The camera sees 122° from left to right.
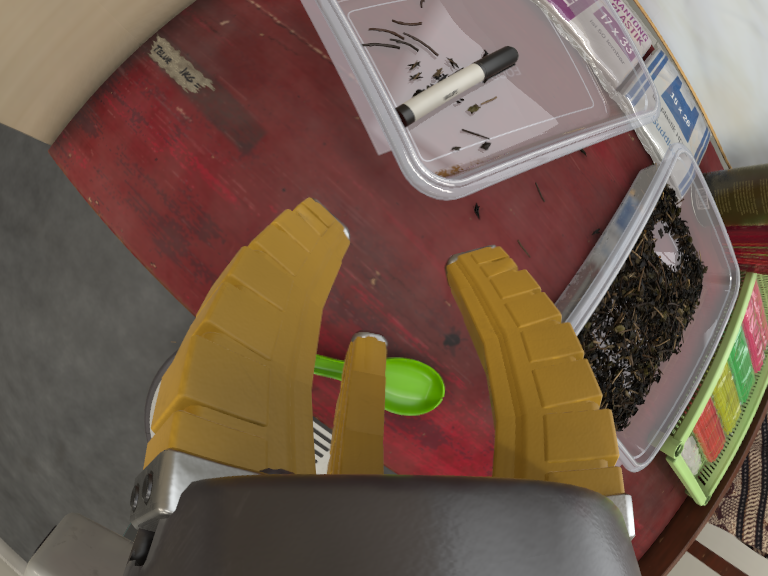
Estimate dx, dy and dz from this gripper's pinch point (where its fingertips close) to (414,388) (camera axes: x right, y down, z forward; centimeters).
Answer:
(2.3, 8.0, 14.5)

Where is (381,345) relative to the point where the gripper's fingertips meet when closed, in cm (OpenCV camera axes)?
(-0.2, 2.2, 1.0)

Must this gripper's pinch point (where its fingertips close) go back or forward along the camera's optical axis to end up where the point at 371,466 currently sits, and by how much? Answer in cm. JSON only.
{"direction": "back", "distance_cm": 3.4}

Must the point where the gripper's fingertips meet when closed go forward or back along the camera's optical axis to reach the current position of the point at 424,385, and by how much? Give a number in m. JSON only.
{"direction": "forward", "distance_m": 0.146}

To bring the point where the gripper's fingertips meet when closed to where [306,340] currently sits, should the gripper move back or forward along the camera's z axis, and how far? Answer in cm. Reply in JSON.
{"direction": "back", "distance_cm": 6.3}

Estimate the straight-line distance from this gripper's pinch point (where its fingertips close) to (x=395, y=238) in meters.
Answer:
0.140

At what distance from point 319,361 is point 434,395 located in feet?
0.320

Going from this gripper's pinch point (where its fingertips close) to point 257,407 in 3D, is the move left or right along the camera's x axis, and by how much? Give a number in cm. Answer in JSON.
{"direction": "left", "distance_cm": 2.0}

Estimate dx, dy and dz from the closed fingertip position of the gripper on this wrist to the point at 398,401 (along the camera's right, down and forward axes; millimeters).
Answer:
(10, 89, 142)

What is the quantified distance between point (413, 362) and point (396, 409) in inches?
1.56

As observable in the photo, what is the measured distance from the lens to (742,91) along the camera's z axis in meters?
0.231

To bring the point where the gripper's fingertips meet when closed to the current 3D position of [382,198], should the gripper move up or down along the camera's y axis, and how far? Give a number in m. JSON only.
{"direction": "up", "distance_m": 0.068}

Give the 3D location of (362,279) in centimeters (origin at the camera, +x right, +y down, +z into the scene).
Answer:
(-1.6, -0.6, 26.8)

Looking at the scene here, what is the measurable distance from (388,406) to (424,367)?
4.1 cm

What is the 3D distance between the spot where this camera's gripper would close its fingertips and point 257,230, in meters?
0.153

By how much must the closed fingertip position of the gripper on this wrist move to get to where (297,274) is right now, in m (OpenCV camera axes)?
(-0.021, -0.004, -0.053)

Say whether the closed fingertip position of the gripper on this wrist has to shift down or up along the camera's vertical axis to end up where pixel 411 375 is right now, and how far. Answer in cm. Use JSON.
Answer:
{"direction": "down", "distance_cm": 6.8}

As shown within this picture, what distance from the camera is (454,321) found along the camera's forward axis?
11.24 inches

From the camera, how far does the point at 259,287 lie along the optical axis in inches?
2.72

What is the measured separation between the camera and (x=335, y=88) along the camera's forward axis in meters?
0.252
